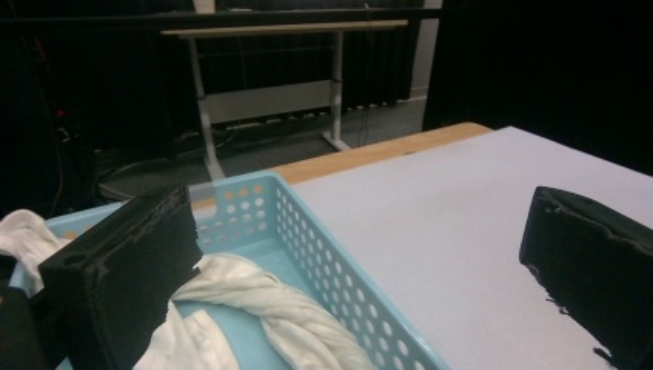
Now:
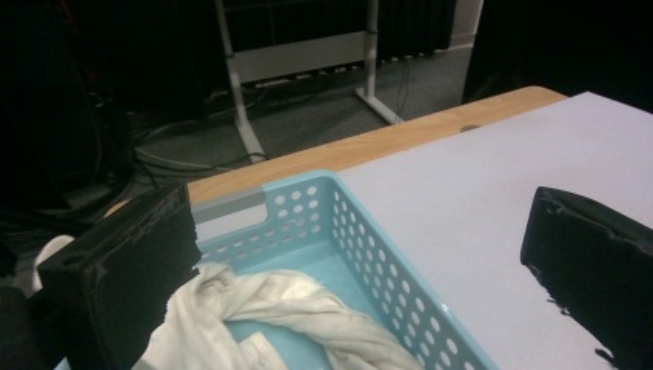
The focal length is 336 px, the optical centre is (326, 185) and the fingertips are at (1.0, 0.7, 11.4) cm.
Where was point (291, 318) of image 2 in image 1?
[231, 295]
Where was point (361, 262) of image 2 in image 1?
[304, 257]
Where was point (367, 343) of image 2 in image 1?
[295, 307]
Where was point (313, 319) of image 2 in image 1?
[250, 294]
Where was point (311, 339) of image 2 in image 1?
[249, 313]
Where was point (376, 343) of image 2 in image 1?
[304, 307]
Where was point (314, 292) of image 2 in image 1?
[255, 273]
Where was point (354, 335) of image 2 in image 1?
[285, 302]
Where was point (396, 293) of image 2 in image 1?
[332, 278]
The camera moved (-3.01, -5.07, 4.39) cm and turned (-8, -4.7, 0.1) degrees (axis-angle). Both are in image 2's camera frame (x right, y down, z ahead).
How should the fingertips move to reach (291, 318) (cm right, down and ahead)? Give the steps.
In image 1: (231, 295)
Lens distortion: small
Corrected for the turn = (231, 295) rotated by (8, 4.7, -0.1) degrees = (263, 244)
Shift in y = 244 - 318 = -74 px
Pixels from centre = 244 - 185 = 59 px
Depth = (focal length * move down - pixels from centre * move ahead) / shift = (336 * (-5.07) - 59 * 4.39) / (-74) = (-1703.52 - 259.01) / (-74) = -1962.53 / (-74) = 26.5 cm
Right of the camera = (x - centre x) * depth / focal length = (291 - 326) * 26.5 / 336 = -2.8 cm
Down from the camera = (y - centre y) * depth / focal length = (318 - 185) * 26.5 / 336 = 10.5 cm
From the fingertips = (right, down, depth) - fingertips = (-2.8, 10.5, 26.5) - (1.0, 0.7, 11.4) = (-3.8, 9.8, 15.1) cm
If I closed now, would that point be between the fingertips? no
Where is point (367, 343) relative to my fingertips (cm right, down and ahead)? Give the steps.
In image 1: (295, 307)
Lens distortion: small
Corrected for the turn = (295, 307) rotated by (8, 4.7, -0.1) degrees = (324, 256)
Shift in y = 256 - 343 = -87 px
Pixels from centre = 256 - 185 = 71 px
Depth = (focal length * move down - pixels from centre * move ahead) / shift = (336 * (-5.07) - 71 * 4.39) / (-87) = (-1703.52 - 311.69) / (-87) = -2015.21 / (-87) = 23.2 cm
Right of the camera = (x - centre x) * depth / focal length = (367 - 326) * 23.2 / 336 = 2.8 cm
Down from the camera = (y - centre y) * depth / focal length = (343 - 185) * 23.2 / 336 = 10.9 cm
From the fingertips = (right, down, depth) - fingertips = (2.8, 10.9, 23.2) - (1.0, 0.7, 11.4) = (1.8, 10.2, 11.8) cm
If I closed now, would that point be between the fingertips? no
